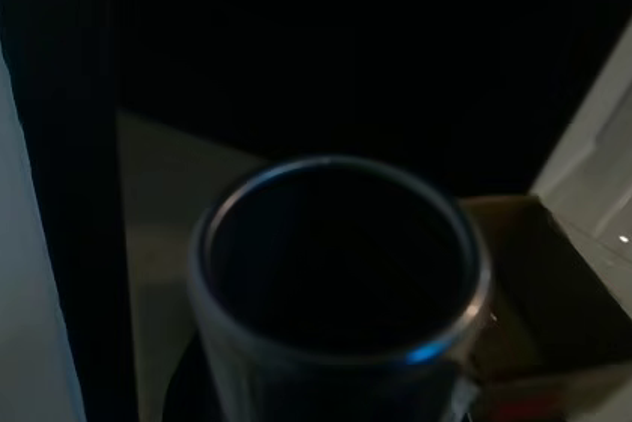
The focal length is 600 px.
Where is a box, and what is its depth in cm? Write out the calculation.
Pixel: (557, 347)
Endpoints: (555, 222), (565, 414)
Span in the image = √((565 − 555)² + (414 − 222)²) = 192 px
Real span ≈ 27.2 cm
Distance from the camera = focal length × real span ÷ span in the image = 600 × 27.2 ÷ 192 = 85.0 cm
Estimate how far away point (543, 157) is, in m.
0.910
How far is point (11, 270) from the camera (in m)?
0.243
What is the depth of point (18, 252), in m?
0.241
